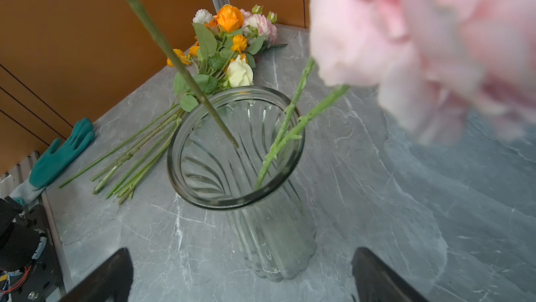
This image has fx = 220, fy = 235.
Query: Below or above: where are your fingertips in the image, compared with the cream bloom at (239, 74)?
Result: Below.
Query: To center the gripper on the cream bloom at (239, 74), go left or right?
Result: Left.
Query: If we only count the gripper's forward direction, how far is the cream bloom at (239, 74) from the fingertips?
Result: Roughly 430 mm.
